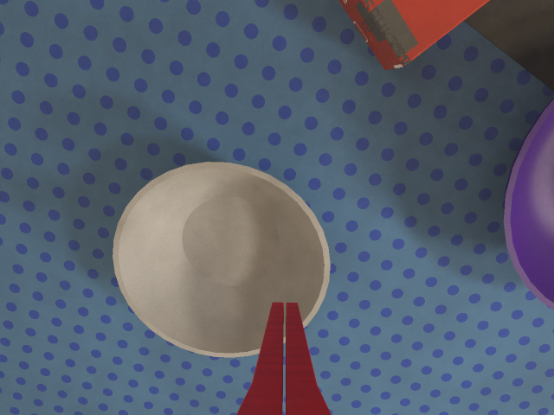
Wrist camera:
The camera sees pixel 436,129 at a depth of 0.20 m.
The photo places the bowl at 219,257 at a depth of 0.22 m.
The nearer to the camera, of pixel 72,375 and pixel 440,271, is pixel 440,271.
